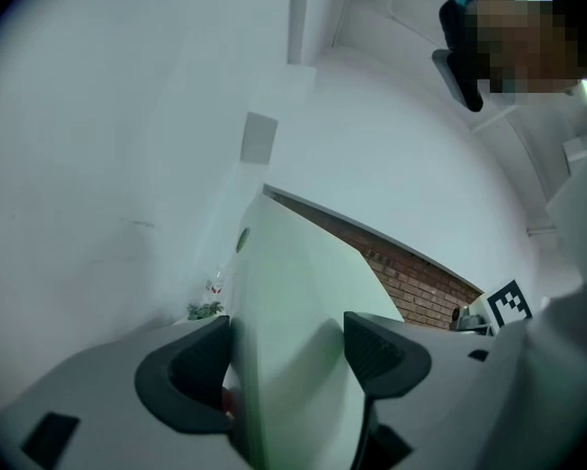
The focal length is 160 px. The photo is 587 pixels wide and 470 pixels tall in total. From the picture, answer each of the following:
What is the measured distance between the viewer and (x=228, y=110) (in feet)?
1.64

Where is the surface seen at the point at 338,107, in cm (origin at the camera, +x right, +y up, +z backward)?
(31.3, 87.7, -90.8)

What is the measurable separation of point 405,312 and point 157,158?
5.335 feet

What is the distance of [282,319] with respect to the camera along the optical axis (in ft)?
0.28

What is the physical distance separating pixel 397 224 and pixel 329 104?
900 millimetres

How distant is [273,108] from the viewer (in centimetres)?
71.8

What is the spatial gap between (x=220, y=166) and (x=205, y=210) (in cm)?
20.6

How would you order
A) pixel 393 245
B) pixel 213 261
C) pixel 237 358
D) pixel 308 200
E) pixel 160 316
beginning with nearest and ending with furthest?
pixel 237 358
pixel 160 316
pixel 213 261
pixel 308 200
pixel 393 245

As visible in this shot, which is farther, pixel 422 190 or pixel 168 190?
pixel 422 190

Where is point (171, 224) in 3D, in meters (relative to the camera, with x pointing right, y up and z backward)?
(-0.410, 0.040, -0.457)

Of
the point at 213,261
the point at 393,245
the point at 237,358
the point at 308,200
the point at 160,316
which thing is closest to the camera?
the point at 237,358

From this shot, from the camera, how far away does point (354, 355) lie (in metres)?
0.07

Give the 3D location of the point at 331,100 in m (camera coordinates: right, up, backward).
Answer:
(0.268, 0.933, -0.908)

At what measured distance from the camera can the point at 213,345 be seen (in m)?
0.06

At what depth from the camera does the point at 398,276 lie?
3.383 ft

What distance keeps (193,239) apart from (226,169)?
13.97 inches

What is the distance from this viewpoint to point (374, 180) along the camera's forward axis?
879 mm

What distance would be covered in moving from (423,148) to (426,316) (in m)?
1.38

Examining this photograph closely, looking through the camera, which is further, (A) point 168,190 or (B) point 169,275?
(B) point 169,275

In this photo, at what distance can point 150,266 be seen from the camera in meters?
0.40

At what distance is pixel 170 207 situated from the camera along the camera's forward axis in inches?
16.93

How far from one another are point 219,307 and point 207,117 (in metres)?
0.72

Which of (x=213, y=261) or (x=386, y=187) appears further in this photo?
(x=386, y=187)
